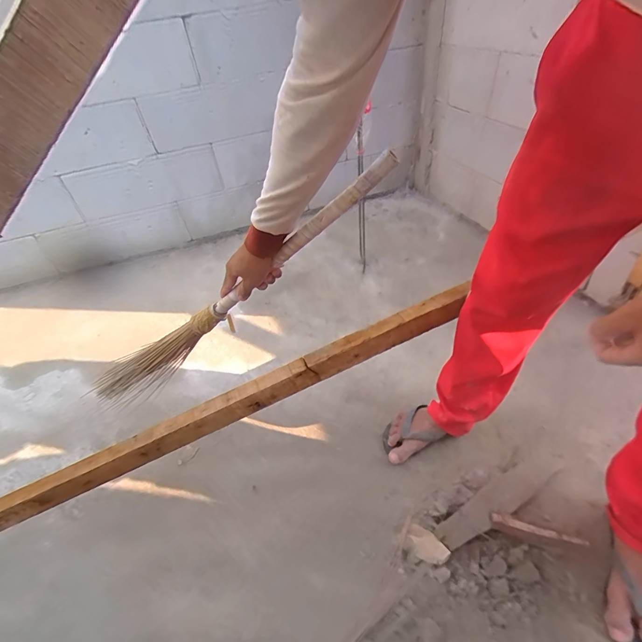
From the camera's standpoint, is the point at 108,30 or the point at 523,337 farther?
the point at 523,337

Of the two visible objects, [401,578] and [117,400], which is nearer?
[401,578]

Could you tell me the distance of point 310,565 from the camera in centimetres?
71.9

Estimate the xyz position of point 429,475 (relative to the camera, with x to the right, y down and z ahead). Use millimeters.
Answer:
(246, 352, 803)

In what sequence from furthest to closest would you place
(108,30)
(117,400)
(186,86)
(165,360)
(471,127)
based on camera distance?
1. (471,127)
2. (186,86)
3. (117,400)
4. (165,360)
5. (108,30)

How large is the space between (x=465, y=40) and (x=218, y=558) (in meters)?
1.726

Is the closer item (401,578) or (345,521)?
(401,578)

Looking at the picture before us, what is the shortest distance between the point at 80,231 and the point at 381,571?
1643 mm

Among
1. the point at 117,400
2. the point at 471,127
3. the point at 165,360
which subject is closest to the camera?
the point at 165,360

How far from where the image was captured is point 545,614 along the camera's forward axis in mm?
624

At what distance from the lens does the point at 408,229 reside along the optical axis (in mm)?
1584

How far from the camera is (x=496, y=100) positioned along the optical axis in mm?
1194

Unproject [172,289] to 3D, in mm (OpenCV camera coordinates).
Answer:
(-645, -135, 1536)

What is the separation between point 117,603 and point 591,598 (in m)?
0.890

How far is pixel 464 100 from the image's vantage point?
136.3 centimetres

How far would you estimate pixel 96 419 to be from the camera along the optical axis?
101.7 centimetres

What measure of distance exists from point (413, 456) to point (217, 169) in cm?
135.1

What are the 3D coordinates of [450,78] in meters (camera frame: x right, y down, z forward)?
(0.495, -0.930, 1.354)

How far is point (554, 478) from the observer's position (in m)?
0.787

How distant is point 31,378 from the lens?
1.179 meters

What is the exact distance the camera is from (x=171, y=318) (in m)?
1.304

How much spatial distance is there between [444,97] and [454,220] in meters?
0.495

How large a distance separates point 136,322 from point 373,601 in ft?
3.720
